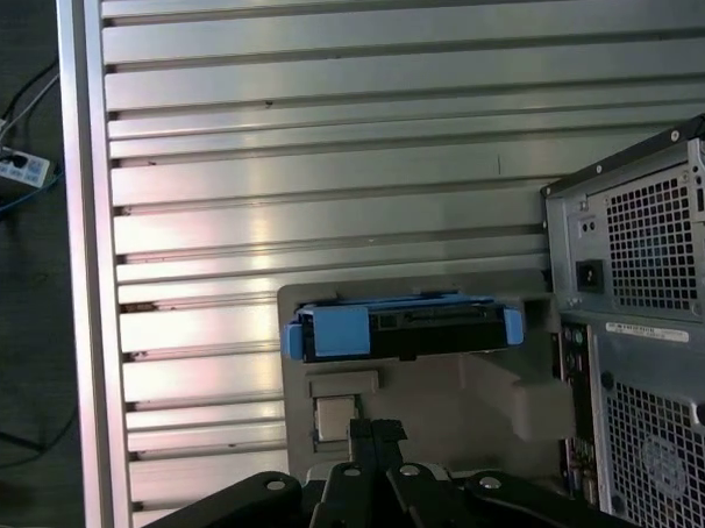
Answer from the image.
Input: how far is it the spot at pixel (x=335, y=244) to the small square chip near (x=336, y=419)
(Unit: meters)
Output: about 0.139 meters
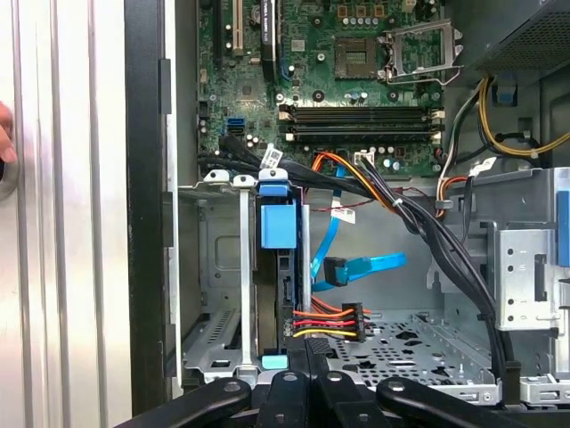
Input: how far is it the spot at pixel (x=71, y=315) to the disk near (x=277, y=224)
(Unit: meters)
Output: about 0.291 meters
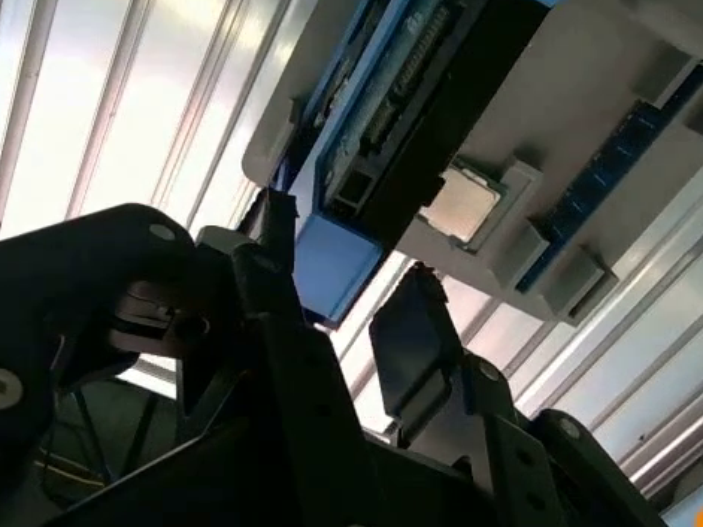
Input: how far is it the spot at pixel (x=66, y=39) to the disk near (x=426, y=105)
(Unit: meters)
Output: about 0.214 meters
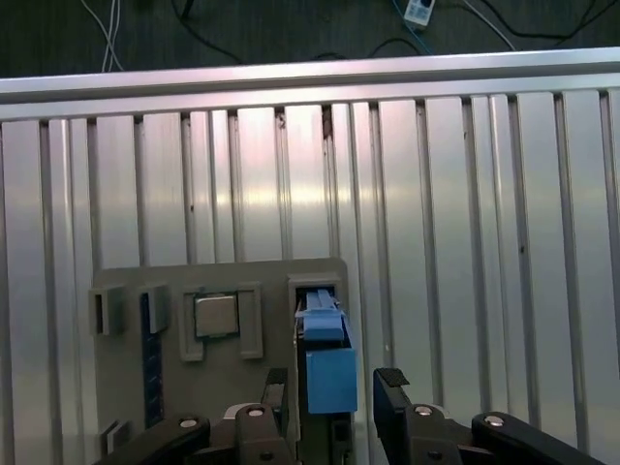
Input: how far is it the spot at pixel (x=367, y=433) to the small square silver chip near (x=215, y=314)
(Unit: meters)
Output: about 0.161 meters
